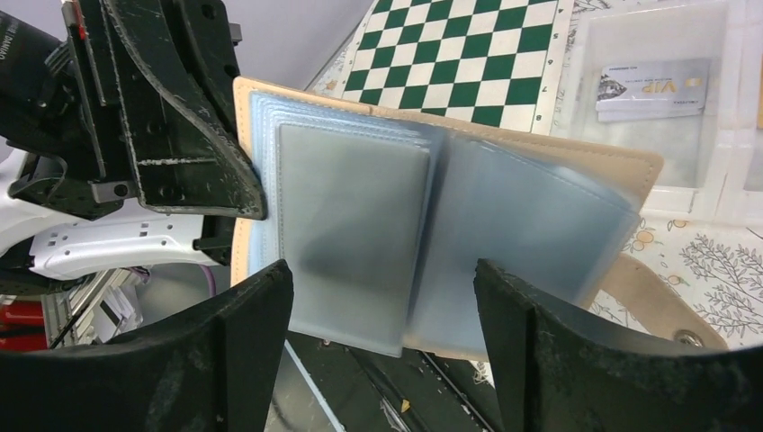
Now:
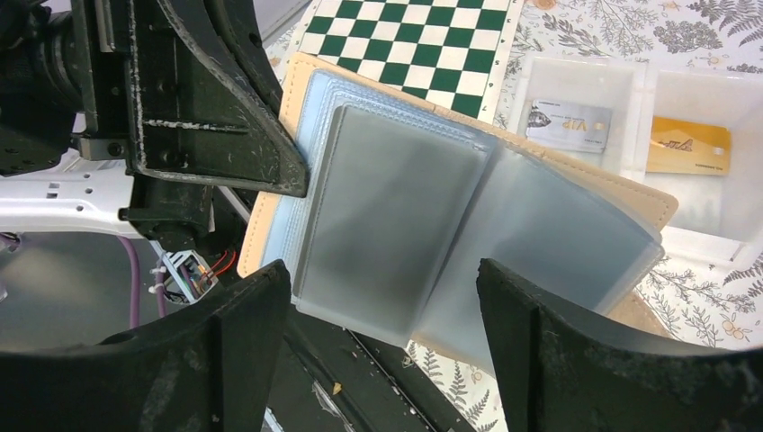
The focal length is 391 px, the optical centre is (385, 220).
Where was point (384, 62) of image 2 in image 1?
[434, 63]
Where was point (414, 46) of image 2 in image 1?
[463, 39]
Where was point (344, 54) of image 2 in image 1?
[394, 63]
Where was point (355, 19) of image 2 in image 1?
[403, 26]
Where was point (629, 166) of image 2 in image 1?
[730, 124]
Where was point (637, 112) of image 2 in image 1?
[738, 54]
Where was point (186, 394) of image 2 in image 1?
on the gripper
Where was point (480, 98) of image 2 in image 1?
[538, 79]
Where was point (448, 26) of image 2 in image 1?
[498, 10]
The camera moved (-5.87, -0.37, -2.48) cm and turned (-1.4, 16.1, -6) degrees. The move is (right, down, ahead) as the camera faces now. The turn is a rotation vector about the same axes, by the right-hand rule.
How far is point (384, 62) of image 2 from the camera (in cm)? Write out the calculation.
In image 1: (434, 63)
Lens distortion: small
Without the rotation = (434, 63) rotated by (1.4, -16.1, 6) degrees = (340, 52)
Shift in x = 340 - 384 = -44 px
Pixels from centre = 340 - 385 = -45 px
Depth = (focal length * move right - pixels from centre * move ahead) / shift = (391 * (-5.87) - (-45) * (-2.48)) / (-44) = (-2295.17 - 111.6) / (-44) = -2406.77 / (-44) = 54.7 cm
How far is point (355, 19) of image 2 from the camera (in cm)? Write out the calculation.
In image 1: (403, 26)
Lens distortion: small
Without the rotation = (403, 26) rotated by (1.4, -16.1, 6) degrees = (313, 7)
Shift in x = 313 - 355 = -42 px
Pixels from centre = 313 - 385 = -72 px
Depth = (focal length * move right - pixels from centre * move ahead) / shift = (391 * (-5.87) - (-72) * (-2.48)) / (-42) = (-2295.17 - 178.56) / (-42) = -2473.73 / (-42) = 58.9 cm
